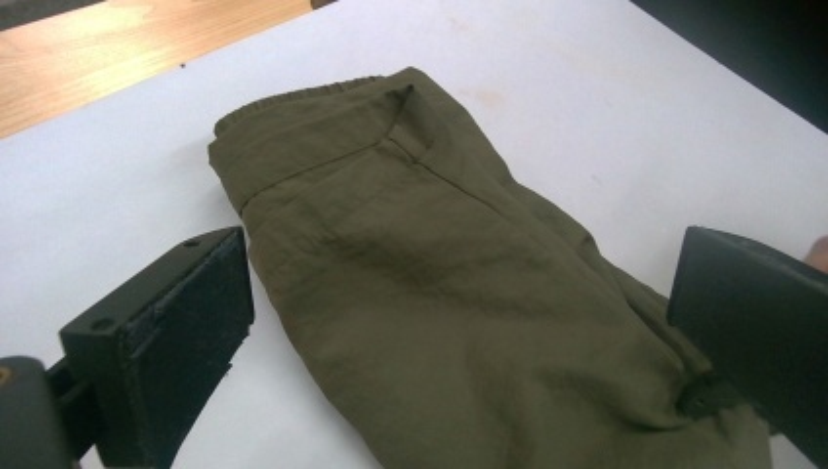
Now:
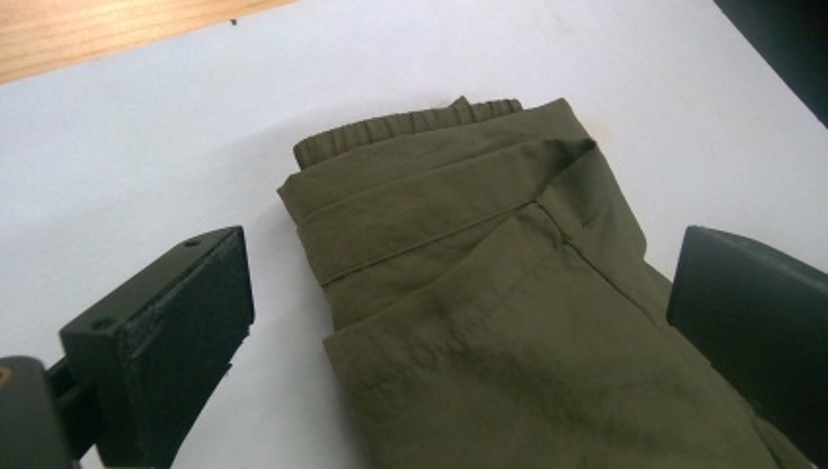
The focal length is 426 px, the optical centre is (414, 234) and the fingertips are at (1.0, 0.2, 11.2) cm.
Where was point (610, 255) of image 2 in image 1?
[452, 166]
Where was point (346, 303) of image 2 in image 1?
[250, 218]
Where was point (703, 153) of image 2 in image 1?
[597, 104]
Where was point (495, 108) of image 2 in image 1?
[360, 82]
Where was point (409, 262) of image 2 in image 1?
[290, 185]
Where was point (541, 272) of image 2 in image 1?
[398, 185]
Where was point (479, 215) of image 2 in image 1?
[342, 151]
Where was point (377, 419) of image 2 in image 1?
[280, 293]
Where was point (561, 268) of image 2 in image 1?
[415, 181]
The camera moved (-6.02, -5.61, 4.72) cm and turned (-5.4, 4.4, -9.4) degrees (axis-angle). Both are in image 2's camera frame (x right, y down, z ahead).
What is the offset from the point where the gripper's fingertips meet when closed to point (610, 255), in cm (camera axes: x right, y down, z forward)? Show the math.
Same point in image 1: (452, 166)
Lens distortion: small
Corrected for the turn = (452, 166) rotated by (5.4, -4.4, 9.4) degrees = (434, 129)
Disparity in x = 434 - 610 = -176 px
Pixels from centre = 434 - 414 = 20 px
Depth = (focal length · move right - pixels from centre · move ahead) / disparity = (426 · (-6.02) - 20 · 4.72) / (-176) = (-2564.52 - 94.4) / (-176) = -2658.92 / (-176) = 15.1 cm
Right of the camera = (x - centre x) · depth / focal length = (610 - 414) · 15.1 / 426 = 6.9 cm
Down from the camera = (y - centre y) · depth / focal length = (255 - 234) · 15.1 / 426 = 0.7 cm
From the fingertips = (right, down, depth) - fingertips = (6.9, 0.7, 15.1) - (1.0, 0.2, 11.2) = (5.9, 0.5, 3.9) cm
Between the fingers? no
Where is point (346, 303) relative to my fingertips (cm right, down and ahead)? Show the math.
Same point in image 1: (250, 218)
Lens distortion: small
Corrected for the turn = (250, 218) rotated by (5.4, -4.4, 9.4) degrees = (218, 146)
Disparity in y = 146 - 303 = -157 px
Pixels from centre = 146 - 234 = -88 px
Depth = (focal length · move down - pixels from centre · move ahead) / disparity = (426 · (-5.61) - (-88) · 4.72) / (-157) = (-2389.86 - (-415.36)) / (-157) = -1974.5 / (-157) = 12.6 cm
Right of the camera = (x - centre x) · depth / focal length = (346 - 414) · 12.6 / 426 = -2.0 cm
Down from the camera = (y - centre y) · depth / focal length = (303 - 234) · 12.6 / 426 = 2.0 cm
From the fingertips = (right, down, depth) - fingertips = (-2.0, 2.0, 12.6) - (1.0, 0.2, 11.2) = (-3.0, 1.8, 1.4) cm
Between the fingers? no
